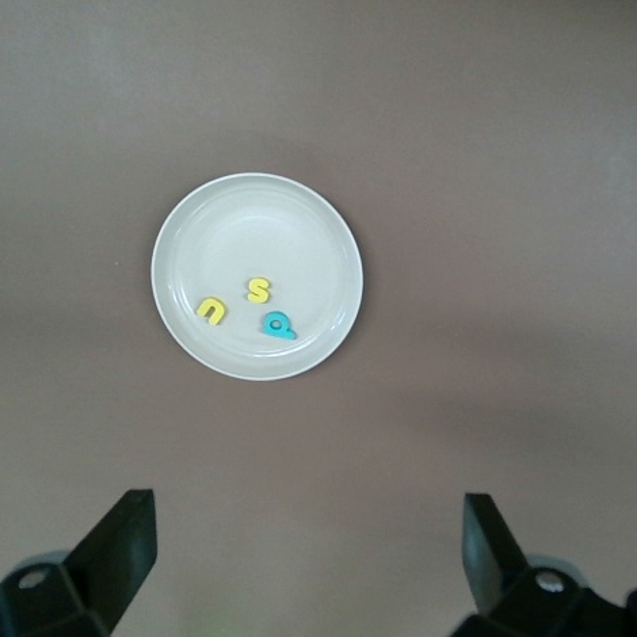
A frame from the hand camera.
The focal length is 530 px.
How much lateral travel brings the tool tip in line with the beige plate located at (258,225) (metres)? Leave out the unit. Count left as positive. 0.072
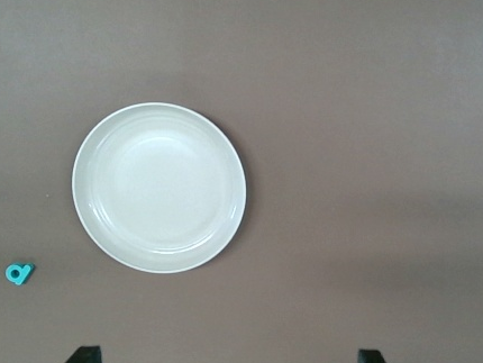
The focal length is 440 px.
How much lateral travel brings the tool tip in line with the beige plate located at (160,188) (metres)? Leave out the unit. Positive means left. 0.107
